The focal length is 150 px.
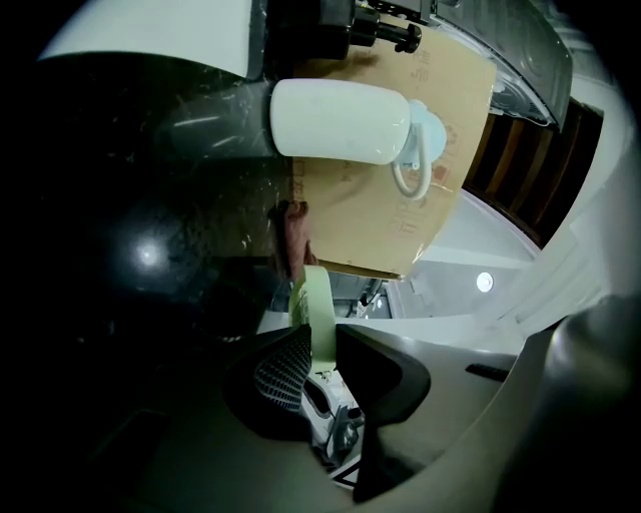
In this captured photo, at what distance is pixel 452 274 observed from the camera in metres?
3.285

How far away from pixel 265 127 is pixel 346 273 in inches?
15.90

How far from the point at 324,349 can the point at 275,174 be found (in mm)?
181

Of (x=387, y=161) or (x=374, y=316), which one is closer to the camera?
(x=387, y=161)

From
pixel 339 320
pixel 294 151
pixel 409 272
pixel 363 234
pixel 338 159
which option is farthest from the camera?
pixel 339 320

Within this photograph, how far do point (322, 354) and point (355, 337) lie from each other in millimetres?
32

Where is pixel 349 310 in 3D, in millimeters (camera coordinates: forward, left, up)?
(1521, -279, -606)

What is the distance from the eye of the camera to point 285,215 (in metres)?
0.206

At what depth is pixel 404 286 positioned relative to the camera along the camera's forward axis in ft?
15.430

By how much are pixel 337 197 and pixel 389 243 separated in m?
0.162

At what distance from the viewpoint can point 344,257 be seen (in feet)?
1.305

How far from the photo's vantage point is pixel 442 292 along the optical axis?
3435 mm

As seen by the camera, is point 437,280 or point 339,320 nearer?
point 339,320

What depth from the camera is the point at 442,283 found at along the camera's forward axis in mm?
3518

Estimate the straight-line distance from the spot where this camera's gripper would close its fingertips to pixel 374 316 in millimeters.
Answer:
5309

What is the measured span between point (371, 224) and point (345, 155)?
0.598 ft

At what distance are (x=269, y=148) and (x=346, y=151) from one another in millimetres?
79

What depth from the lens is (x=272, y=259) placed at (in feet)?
0.611

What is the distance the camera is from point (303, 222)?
0.744 feet

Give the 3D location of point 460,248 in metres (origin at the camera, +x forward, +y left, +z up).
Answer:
(0.619, -0.707, 0.019)

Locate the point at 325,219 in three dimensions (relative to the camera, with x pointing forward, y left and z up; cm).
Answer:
(32.1, -0.5, 7.1)

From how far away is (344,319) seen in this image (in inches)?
49.40

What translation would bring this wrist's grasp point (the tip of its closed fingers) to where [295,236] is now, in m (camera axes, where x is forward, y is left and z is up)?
(0.117, 0.048, 0.077)

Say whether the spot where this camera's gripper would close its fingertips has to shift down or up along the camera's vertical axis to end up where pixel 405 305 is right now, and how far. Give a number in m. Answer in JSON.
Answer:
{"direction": "down", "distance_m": 1.623}

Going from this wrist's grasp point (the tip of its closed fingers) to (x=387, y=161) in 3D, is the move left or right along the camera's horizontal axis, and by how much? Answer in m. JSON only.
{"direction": "right", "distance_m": 0.065}

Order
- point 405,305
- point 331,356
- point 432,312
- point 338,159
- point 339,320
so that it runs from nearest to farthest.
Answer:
point 331,356, point 338,159, point 339,320, point 432,312, point 405,305

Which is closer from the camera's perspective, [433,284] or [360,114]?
[360,114]
